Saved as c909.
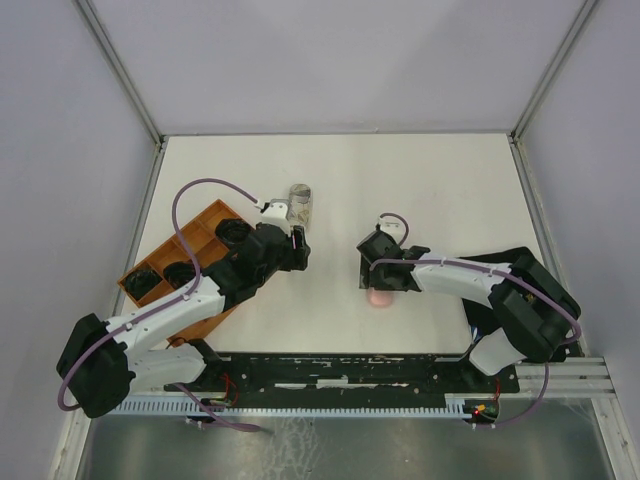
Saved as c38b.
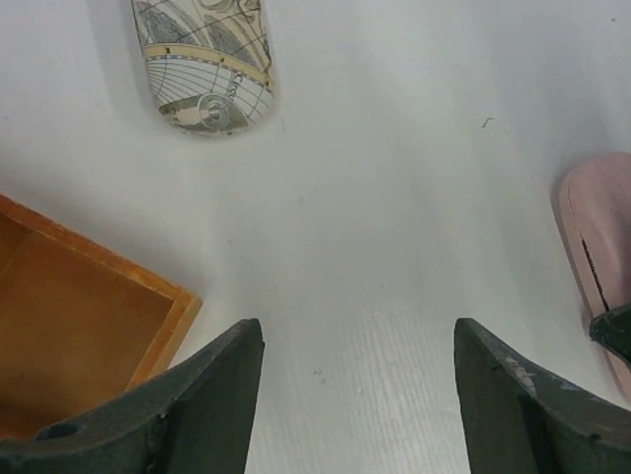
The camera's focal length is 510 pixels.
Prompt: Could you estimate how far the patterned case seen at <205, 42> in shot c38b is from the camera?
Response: 248 millimetres.

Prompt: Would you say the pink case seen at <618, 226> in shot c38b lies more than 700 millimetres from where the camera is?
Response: No.

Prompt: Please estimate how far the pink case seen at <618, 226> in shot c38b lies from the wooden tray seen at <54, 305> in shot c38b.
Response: 310 millimetres.

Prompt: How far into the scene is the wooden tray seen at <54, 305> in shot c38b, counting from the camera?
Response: 250 millimetres.

